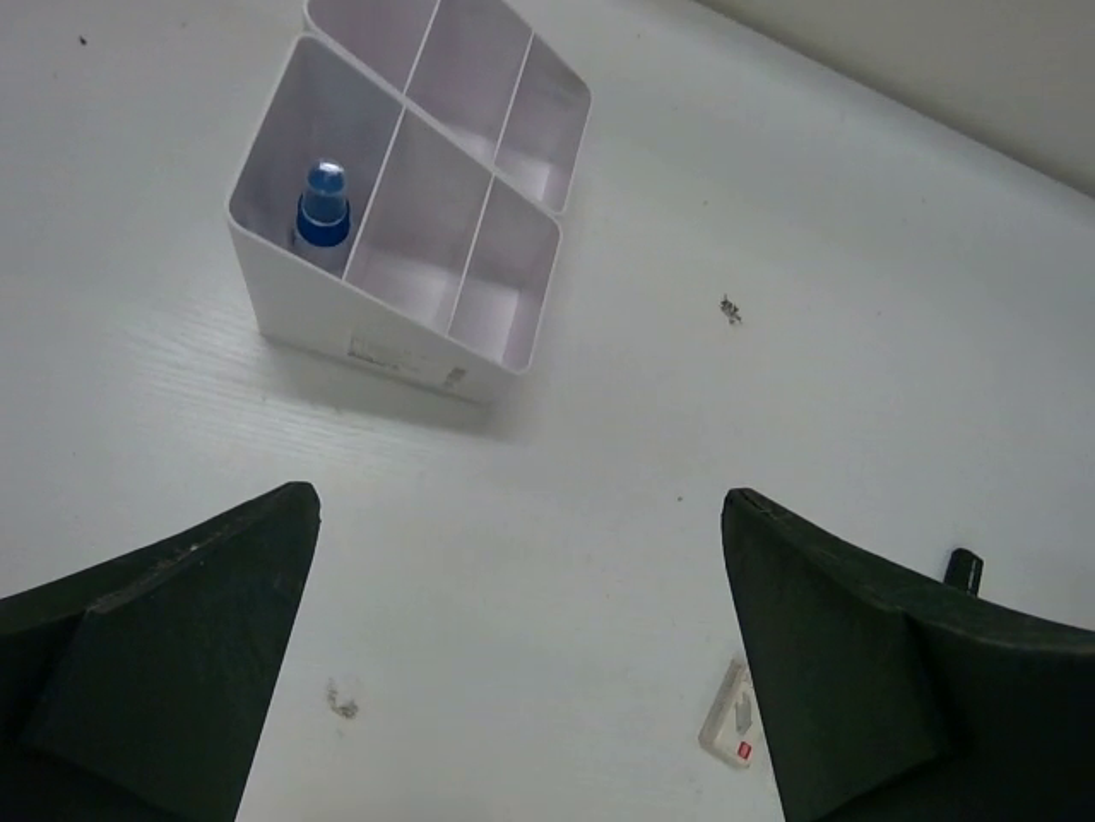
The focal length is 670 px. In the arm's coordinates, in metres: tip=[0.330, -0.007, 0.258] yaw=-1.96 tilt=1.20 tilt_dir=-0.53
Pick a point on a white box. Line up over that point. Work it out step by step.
White box: at (408, 136)
Going straight down, the gripper lands at: (384, 569)
Gap right in the picture ≈ -0.016 m, after correcting for the viewing angle (in raw pixels, the point is right of the landing spot)
Gap up in the picture ≈ 0.201 m
Picture right, in the arm's axes = (cos(yaw), sin(yaw)) = (cos(-1.96), sin(-1.96)) = (-0.379, -0.925)
Picture up, in the arm's axes = (-sin(yaw), cos(yaw)) = (0.925, -0.379)
Move = gap right × picture right + gap up × picture up = -0.016 × (-0.379, -0.925) + 0.201 × (0.925, -0.379) = (0.192, -0.061) m
Target = tip + move = (0.330, -0.007) + (0.192, -0.061) = (0.522, -0.068) m
Length of the move = √(0.192² + (-0.061)²) = 0.201 m
Already lined up (within 0.02 m)? 0.201 ≥ 0.02, so no
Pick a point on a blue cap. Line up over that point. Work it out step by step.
Blue cap: at (320, 206)
Going straight down, the gripper lands at: (384, 569)
Gap right in the picture ≈ -0.052 m
Gap up in the picture ≈ 0.140 m
Picture right, in the arm's axes = (cos(yaw), sin(yaw)) = (cos(-1.96), sin(-1.96)) = (-0.379, -0.925)
Picture up, in the arm's axes = (-sin(yaw), cos(yaw)) = (0.925, -0.379)
Move = gap right × picture right + gap up × picture up = -0.052 × (-0.379, -0.925) + 0.140 × (0.925, -0.379) = (0.149, -0.005) m
Target = tip + move = (0.330, -0.007) + (0.149, -0.005) = (0.479, -0.012) m
Length of the move = √(0.149² + (-0.005)²) = 0.149 m
Already lined up (within 0.02 m)? 0.149 ≥ 0.02, so no
